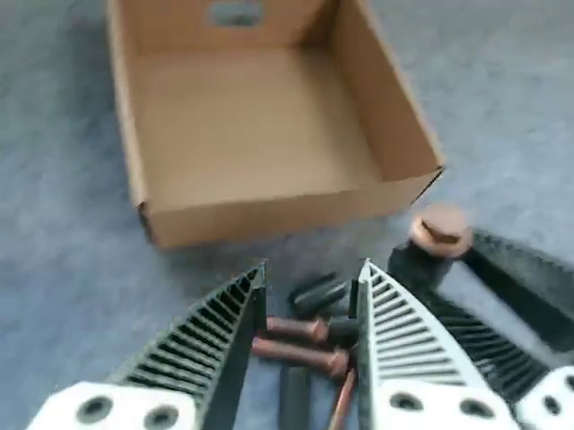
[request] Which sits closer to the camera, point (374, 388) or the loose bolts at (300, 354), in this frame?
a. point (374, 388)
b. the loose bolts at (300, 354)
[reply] a.
